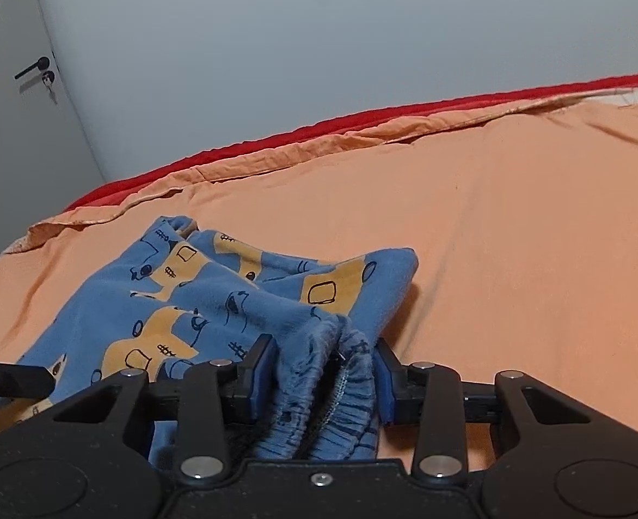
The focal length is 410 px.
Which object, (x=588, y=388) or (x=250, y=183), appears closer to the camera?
(x=588, y=388)

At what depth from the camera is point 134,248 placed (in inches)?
10.86

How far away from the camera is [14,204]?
1.282 m

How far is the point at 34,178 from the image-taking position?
1291mm

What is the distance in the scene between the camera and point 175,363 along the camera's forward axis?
160 millimetres

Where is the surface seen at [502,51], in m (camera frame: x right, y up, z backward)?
(0.609, 0.691, -1.129)

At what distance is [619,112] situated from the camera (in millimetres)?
319

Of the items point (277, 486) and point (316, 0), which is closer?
point (277, 486)

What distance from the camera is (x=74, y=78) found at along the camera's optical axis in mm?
1285

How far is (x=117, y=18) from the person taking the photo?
3.772 ft

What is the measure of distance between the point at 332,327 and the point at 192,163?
50.5 centimetres

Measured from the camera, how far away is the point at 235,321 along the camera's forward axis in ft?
0.590

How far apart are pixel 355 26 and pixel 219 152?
2.802ft

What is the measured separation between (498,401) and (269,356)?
7.0cm

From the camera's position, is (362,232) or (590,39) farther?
(590,39)

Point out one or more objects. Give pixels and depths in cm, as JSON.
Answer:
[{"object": "stretchy waistband", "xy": [344, 410], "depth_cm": 12.1}, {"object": "pants", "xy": [218, 301], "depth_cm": 19.4}]

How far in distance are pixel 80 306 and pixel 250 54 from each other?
47.97 inches

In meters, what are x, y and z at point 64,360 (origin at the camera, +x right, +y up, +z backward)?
(-0.149, -0.059, -0.200)
